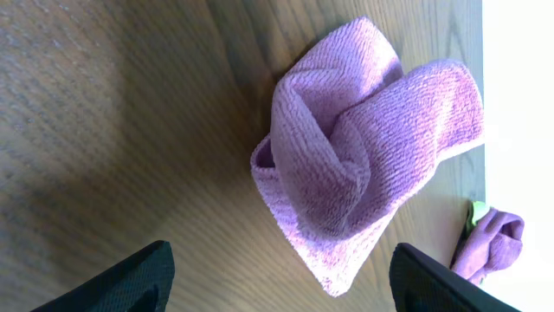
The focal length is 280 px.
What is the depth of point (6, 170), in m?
0.082
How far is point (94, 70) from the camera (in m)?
0.091
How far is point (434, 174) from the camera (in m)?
0.342
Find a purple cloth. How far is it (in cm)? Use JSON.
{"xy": [489, 252], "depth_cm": 48.6}
